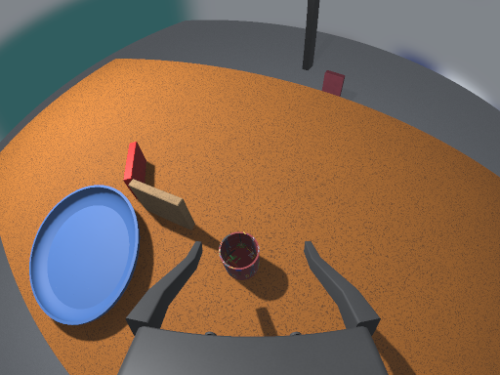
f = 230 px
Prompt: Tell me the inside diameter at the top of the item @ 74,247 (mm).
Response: 179

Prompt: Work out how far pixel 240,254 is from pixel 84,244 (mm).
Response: 202

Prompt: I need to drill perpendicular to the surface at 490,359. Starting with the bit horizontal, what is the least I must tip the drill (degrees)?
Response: 90

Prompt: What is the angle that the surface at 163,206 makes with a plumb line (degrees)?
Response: 0

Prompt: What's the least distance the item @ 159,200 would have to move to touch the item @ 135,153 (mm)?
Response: 16

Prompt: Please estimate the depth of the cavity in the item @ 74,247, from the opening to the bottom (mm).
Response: 18

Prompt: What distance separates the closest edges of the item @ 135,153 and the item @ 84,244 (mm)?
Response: 10

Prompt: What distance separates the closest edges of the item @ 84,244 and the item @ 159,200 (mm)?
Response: 11

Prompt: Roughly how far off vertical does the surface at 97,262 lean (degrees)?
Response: 90

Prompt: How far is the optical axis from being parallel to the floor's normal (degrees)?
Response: 37

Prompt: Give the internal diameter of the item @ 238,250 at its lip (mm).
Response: 33

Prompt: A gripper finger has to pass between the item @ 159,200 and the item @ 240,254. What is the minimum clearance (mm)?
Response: 51

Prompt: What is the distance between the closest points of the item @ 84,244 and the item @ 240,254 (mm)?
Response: 90

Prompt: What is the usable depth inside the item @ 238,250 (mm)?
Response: 36

